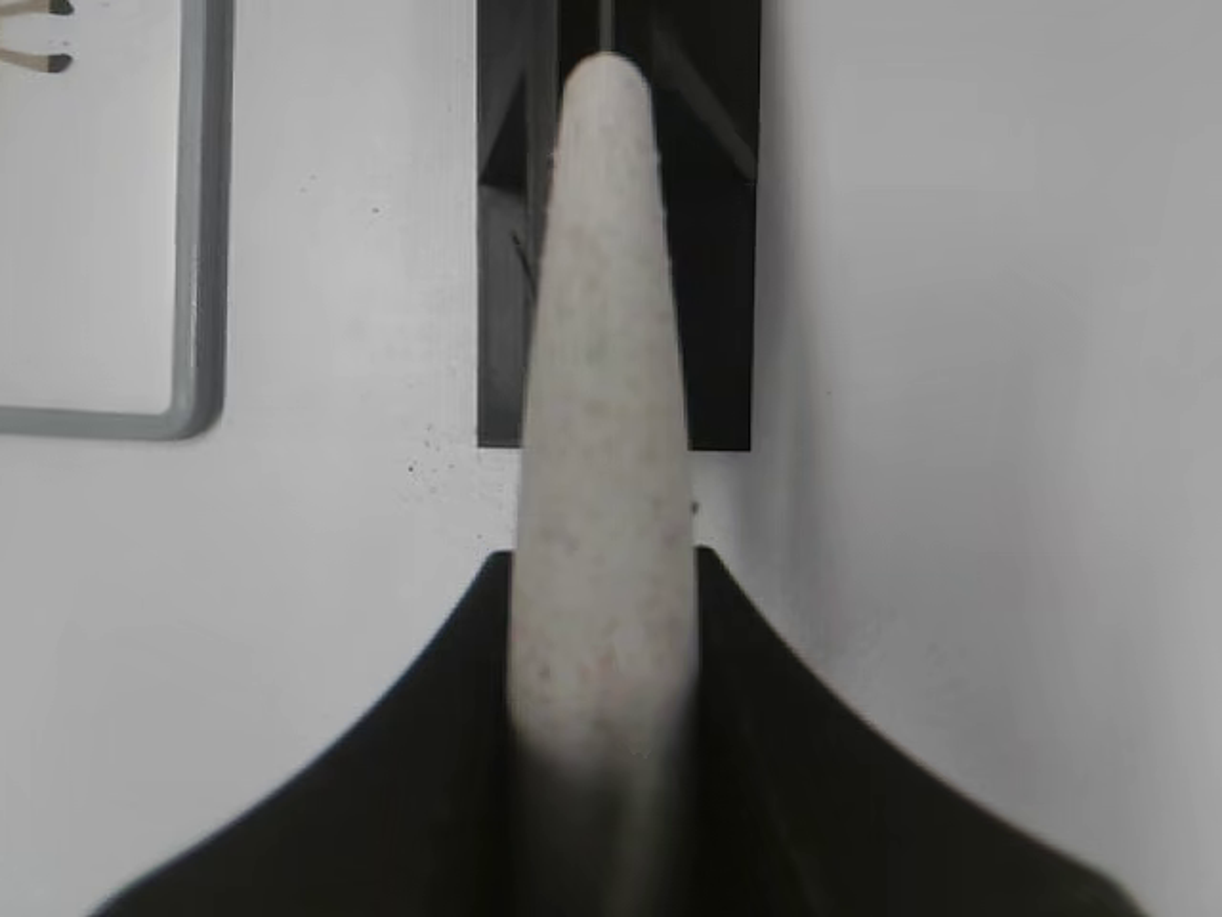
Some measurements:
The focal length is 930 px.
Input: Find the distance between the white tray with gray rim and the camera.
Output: 264 millimetres
